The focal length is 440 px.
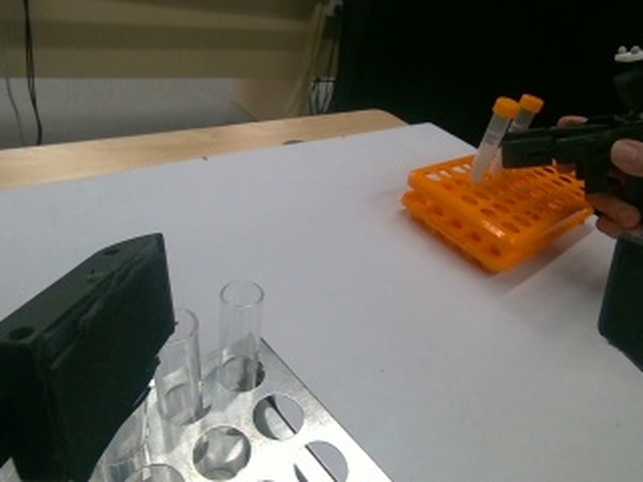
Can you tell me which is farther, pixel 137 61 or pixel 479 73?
pixel 137 61

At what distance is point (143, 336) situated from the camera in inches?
3.12

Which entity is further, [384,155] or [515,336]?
[384,155]

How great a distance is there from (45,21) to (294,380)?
1492 mm

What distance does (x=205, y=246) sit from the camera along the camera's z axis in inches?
13.35

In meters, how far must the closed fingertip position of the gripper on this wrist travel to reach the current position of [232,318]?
0.065

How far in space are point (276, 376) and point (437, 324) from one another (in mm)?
183

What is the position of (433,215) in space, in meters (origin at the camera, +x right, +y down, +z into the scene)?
(0.107, -0.024, 0.413)

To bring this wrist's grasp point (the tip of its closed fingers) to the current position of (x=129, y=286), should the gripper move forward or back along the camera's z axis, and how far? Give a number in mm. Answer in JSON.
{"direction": "back", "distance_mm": 37}

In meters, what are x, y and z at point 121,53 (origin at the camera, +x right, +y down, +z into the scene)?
(-0.646, -0.609, 1.425)

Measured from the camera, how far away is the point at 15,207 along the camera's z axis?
1.075 ft

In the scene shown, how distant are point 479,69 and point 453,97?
12.0 cm

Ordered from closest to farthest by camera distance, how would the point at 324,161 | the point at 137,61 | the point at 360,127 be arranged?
the point at 324,161 < the point at 360,127 < the point at 137,61

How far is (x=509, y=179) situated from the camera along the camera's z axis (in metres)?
0.452

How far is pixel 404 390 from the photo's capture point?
0.269 meters

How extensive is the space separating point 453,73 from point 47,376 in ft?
4.754

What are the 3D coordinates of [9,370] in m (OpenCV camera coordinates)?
(-0.039, 0.016, 0.055)

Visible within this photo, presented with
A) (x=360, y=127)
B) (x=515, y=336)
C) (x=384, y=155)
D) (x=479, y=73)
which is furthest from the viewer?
(x=479, y=73)

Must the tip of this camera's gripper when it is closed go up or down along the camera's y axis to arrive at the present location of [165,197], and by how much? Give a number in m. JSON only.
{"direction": "up", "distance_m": 0.044}

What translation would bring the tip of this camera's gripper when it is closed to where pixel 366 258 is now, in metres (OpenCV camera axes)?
(0.024, 0.008, 0.260)

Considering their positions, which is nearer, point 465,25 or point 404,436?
point 404,436

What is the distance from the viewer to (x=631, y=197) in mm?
344

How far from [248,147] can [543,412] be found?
0.409 m

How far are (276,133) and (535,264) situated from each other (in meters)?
0.355

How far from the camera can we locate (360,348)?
0.952 ft

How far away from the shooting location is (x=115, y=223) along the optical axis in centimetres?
33.8

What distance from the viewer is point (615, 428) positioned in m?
0.278
